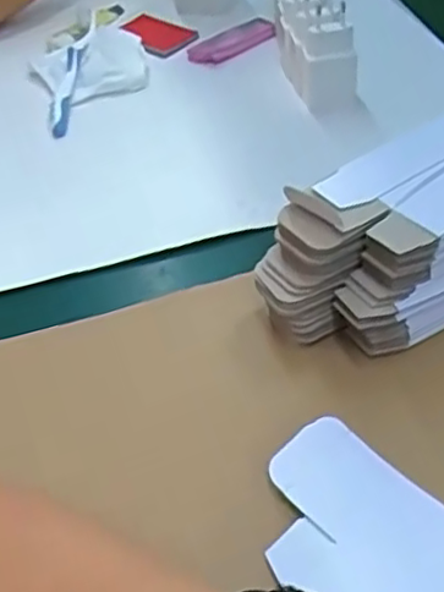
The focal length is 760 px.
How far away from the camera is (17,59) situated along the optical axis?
658mm

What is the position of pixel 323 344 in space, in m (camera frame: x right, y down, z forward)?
(0.056, 0.027, 0.420)

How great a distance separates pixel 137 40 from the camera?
0.67 metres

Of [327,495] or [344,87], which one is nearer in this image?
[327,495]

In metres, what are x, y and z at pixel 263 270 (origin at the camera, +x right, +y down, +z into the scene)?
(0.023, -0.014, 0.415)

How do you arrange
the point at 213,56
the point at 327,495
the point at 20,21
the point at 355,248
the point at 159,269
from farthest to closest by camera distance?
the point at 20,21 → the point at 213,56 → the point at 159,269 → the point at 355,248 → the point at 327,495

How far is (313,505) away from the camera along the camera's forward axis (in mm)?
344

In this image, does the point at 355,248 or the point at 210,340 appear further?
the point at 210,340

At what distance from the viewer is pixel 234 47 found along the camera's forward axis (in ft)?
2.18

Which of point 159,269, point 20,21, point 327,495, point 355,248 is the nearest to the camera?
point 327,495

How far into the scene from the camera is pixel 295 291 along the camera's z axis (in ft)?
1.30

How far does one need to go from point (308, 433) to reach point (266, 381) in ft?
0.17

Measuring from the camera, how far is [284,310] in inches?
15.73

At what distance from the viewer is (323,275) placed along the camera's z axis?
39.7 centimetres

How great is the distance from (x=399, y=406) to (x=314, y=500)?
0.08 meters

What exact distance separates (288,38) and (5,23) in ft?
0.93

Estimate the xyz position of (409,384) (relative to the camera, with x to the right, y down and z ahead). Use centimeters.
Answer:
(9.8, 4.7, 40.0)

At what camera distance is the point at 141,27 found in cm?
69.4

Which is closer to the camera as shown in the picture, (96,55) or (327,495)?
(327,495)

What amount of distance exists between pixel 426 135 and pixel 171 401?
0.666 feet

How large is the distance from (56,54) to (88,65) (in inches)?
1.78

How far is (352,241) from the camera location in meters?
0.38
